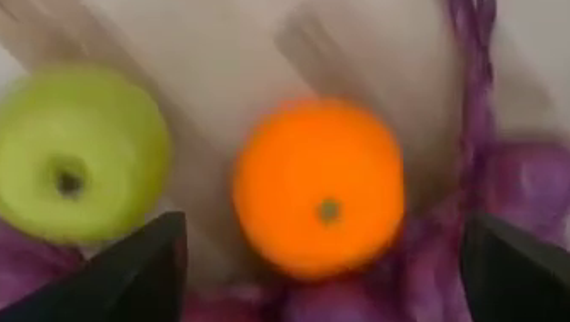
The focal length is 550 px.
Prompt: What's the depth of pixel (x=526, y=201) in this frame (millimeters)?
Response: It's about 224 mm away.

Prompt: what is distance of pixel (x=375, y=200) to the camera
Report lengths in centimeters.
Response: Around 22.1 cm.

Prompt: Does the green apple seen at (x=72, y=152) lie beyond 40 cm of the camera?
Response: No.

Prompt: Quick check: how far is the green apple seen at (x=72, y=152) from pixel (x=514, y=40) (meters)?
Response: My estimate is 0.203 m.

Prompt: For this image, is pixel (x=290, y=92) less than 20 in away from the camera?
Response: Yes.

